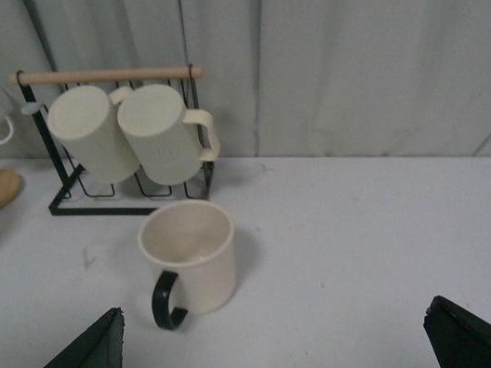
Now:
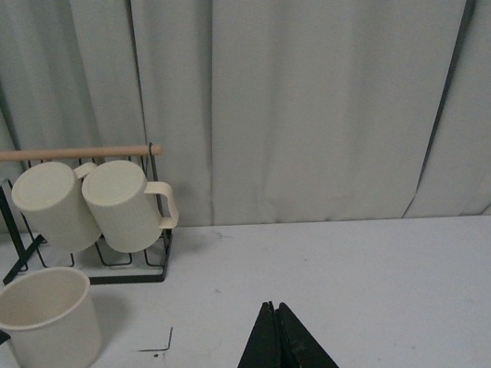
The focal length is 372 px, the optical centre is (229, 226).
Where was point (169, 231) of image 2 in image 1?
[210, 163]
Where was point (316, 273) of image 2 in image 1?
[366, 215]
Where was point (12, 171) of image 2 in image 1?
[49, 94]
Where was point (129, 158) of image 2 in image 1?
[168, 81]
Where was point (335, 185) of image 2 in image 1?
[398, 116]
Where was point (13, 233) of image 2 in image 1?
[55, 160]
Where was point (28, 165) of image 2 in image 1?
[65, 88]
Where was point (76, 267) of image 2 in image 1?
[117, 196]
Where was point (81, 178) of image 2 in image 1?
[117, 105]
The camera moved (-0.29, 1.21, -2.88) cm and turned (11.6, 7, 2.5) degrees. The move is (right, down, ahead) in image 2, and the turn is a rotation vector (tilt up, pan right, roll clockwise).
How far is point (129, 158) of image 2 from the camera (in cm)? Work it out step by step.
Match in image 1: (168, 81)
Lens distortion: small
Corrected for the turn = (168, 81) rotated by (-11.6, -7, -2.5) degrees = (120, 163)
Parallax in x = 120 - 129 = -9 px, too small to triangulate
Estimated depth ≈ 49.3 cm
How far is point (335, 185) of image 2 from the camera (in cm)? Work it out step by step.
Match in image 1: (398, 116)
Lens distortion: small
Corrected for the turn = (398, 116) rotated by (-11.6, -7, -2.5) degrees = (338, 192)
Parallax in y = 192 - 185 = 7 px, too small to triangulate
Estimated depth ≈ 60.2 cm
